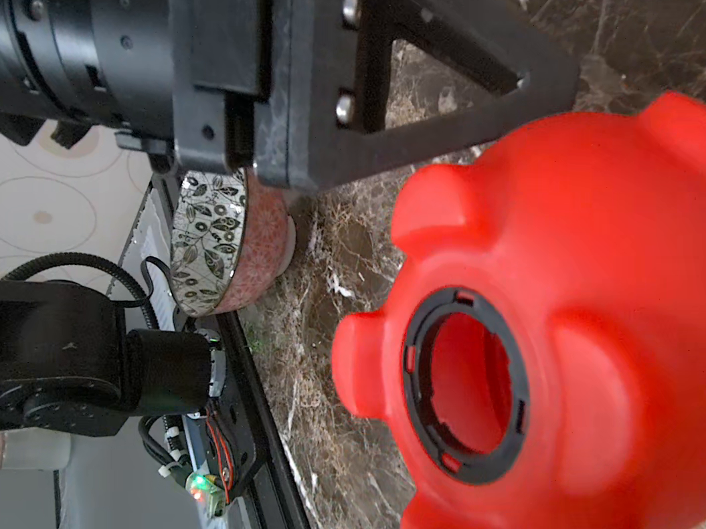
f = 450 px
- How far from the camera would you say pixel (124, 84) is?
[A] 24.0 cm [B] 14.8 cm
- B
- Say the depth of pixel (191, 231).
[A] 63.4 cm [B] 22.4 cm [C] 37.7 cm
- C
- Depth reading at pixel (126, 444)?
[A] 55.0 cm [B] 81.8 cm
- A
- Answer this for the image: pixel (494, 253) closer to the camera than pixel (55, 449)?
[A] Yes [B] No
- A
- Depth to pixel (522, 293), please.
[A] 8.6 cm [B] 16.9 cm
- A
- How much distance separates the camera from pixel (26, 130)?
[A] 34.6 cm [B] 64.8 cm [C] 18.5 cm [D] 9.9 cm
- C
